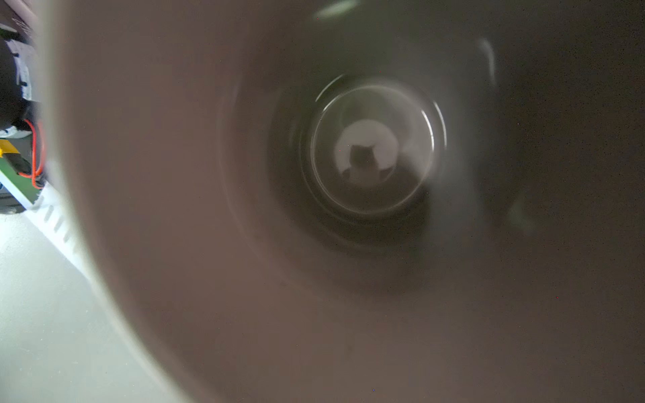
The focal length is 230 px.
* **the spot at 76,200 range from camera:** 6.3 centimeters.
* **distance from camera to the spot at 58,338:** 20.1 centimeters.
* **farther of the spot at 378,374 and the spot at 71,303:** The spot at 71,303.
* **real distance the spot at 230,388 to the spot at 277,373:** 1.4 centimeters.
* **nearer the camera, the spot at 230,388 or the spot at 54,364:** The spot at 230,388.
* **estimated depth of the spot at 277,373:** 6.8 centimeters.
